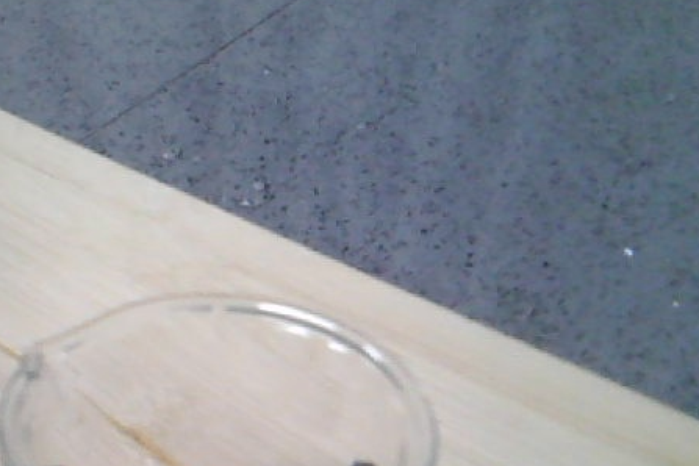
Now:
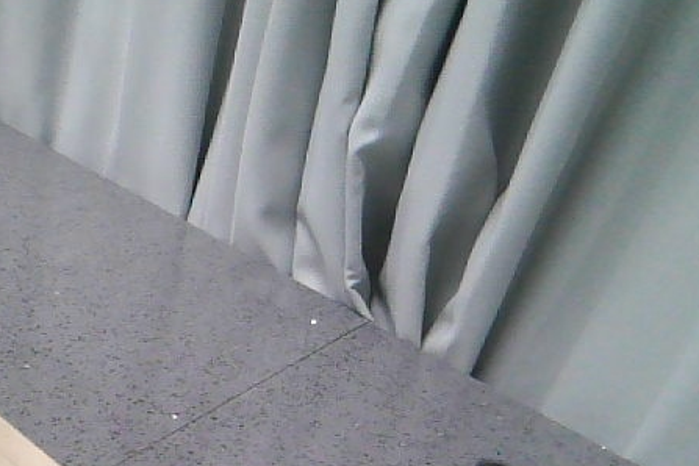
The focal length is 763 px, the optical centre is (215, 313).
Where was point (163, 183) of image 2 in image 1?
out of view
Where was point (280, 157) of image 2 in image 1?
out of view
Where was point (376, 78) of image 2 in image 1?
out of view
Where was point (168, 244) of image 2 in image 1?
out of view
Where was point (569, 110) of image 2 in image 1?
out of view
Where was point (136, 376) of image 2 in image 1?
[139, 15]
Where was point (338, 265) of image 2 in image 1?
out of view
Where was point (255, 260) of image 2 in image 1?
out of view
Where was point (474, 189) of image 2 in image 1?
out of view
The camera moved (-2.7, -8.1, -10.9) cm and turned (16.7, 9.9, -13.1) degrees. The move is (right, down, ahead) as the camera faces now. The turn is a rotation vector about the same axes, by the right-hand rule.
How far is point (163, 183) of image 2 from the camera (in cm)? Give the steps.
Match in image 1: out of view, so can't triangulate
Depth ≈ 70.9 cm
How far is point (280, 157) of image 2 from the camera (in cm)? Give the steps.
Match in image 1: out of view, so can't triangulate
Depth ≈ 62.4 cm
